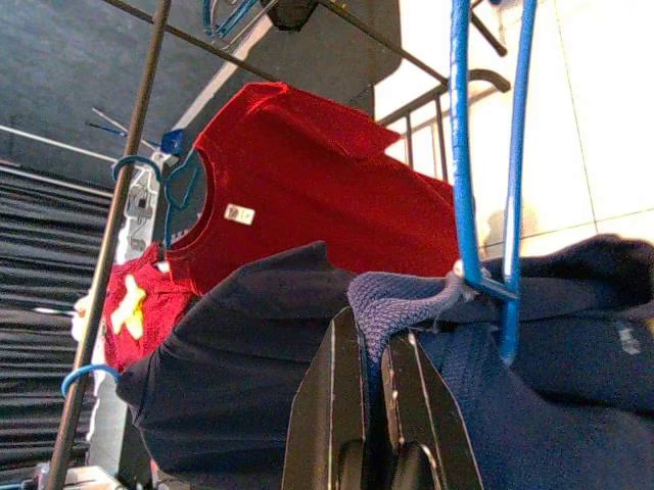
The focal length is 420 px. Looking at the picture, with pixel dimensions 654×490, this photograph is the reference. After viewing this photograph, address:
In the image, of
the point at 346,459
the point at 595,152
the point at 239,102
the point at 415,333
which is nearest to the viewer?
the point at 346,459

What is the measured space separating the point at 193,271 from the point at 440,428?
0.569m

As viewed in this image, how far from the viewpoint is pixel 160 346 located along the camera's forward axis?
45.0cm

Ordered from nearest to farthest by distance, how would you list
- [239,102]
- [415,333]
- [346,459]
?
[346,459], [415,333], [239,102]

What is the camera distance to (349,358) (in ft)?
0.272

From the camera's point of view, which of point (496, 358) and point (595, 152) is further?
point (595, 152)

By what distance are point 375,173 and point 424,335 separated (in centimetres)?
60.8

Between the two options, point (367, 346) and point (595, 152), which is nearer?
point (367, 346)

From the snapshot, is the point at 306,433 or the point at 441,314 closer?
the point at 306,433

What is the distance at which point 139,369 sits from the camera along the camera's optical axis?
1.497 ft

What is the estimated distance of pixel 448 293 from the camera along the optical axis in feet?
0.333

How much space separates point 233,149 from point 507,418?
21.15 inches

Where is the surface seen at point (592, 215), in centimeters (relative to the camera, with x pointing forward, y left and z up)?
(92.5, -59.0, 5.8)

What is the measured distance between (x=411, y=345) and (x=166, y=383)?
42.9cm

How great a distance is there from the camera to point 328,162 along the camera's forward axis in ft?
2.121

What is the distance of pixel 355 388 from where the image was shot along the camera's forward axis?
7.6cm

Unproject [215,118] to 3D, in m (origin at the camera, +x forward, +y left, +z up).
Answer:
(0.557, 0.151, 0.164)

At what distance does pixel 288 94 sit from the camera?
0.579 meters

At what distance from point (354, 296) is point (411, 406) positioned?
3.2 cm

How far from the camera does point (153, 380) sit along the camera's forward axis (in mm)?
446

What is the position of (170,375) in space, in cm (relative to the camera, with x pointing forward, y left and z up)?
(44.8, 17.0, -14.4)

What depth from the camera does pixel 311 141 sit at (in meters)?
0.623

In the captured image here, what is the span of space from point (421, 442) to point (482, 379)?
4.2cm
